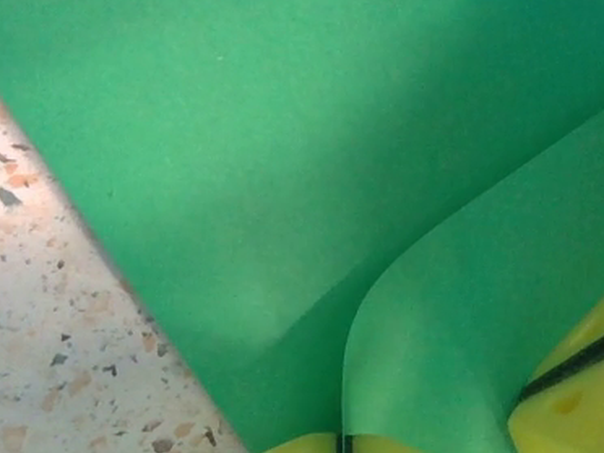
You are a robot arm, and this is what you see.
**Find the depth of the surface at (345, 366).**
roughly 9.4 cm

**What's the spatial distance between the surface at (104, 281) and the surface at (208, 310)?**
roughly 1.5 cm

**I'm wondering how far the surface at (4, 211) is from the surface at (573, 333).**
roughly 8.5 cm

**Where along the depth axis is the surface at (104, 281), counting from the camera?**
roughly 9.0 cm

**How much distance separates the camera from the surface at (479, 106)?**
roughly 10.0 cm

**What distance is there between the surface at (479, 106) and the surface at (593, 267)?**
roughly 3.3 cm

